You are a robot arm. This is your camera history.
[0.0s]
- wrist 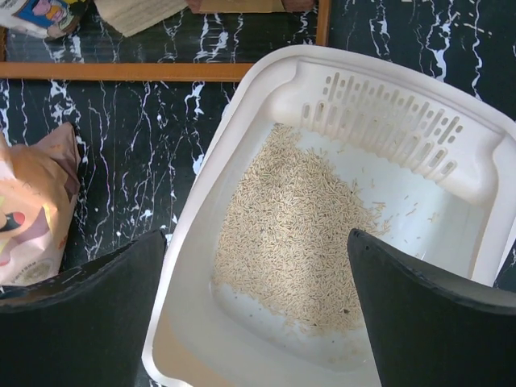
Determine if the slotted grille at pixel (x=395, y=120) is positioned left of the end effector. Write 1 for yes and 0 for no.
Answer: 0
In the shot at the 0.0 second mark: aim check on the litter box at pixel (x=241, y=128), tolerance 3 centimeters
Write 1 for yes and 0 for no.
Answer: 0
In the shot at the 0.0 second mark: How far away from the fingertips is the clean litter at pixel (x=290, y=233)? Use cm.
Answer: 23.6
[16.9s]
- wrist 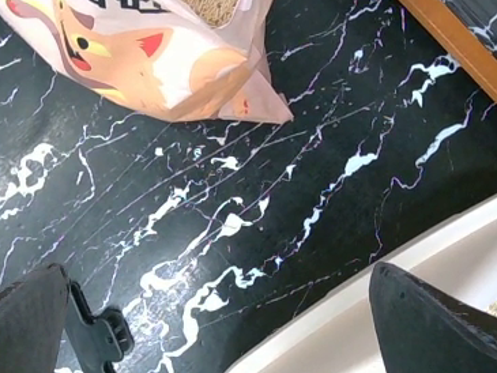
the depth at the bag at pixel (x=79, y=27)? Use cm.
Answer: 28.0
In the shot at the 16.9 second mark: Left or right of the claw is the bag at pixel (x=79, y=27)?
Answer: left
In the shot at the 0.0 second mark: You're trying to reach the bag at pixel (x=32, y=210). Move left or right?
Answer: left
